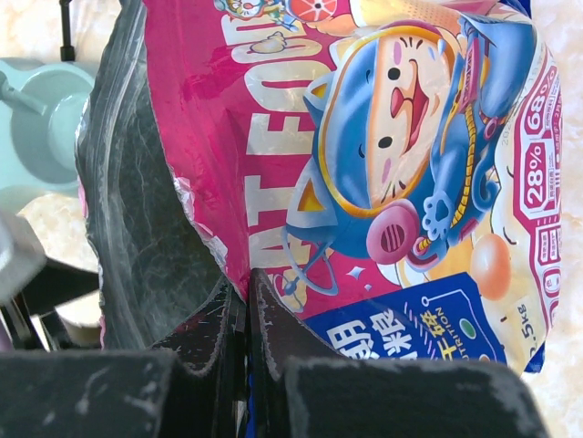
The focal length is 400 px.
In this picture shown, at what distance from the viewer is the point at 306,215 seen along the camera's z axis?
0.155m

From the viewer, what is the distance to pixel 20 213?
476 millimetres

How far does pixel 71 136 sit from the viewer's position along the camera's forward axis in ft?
1.462

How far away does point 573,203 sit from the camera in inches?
14.88

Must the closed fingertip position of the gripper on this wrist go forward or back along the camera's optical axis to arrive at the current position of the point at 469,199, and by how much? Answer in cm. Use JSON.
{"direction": "forward", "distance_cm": 5.3}

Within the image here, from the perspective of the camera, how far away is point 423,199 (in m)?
0.186

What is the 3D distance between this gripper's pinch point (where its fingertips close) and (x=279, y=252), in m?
0.015

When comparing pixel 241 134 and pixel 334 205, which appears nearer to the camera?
pixel 241 134

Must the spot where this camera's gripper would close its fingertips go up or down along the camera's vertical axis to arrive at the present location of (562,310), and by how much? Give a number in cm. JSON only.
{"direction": "down", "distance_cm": 6.4}

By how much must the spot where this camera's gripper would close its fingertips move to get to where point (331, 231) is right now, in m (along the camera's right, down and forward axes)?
(0.033, -0.017, 0.014)

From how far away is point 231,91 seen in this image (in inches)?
5.43

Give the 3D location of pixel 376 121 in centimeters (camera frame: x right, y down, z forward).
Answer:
(3.4, -4.0, 16.4)

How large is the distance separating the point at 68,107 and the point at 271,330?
0.463 m

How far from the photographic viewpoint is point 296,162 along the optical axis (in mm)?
152

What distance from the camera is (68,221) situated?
46.5cm

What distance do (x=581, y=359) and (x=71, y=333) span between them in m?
0.441

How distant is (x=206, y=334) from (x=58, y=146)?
46.2 cm

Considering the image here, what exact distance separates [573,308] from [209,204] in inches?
15.75

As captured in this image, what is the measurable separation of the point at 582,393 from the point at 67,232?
0.576 metres

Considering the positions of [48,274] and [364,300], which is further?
[48,274]

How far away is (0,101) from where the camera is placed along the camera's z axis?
1.343ft

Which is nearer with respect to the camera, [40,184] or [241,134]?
[241,134]

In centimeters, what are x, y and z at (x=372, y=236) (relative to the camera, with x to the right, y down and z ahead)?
(3.4, 0.8, 17.2)

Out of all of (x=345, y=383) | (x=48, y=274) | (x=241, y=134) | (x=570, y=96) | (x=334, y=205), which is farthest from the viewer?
(x=570, y=96)

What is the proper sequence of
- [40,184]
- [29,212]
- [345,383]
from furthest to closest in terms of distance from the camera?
[29,212] → [40,184] → [345,383]

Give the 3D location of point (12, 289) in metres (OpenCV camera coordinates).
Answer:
(-0.163, 0.041, 0.214)

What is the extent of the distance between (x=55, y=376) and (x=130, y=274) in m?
0.131
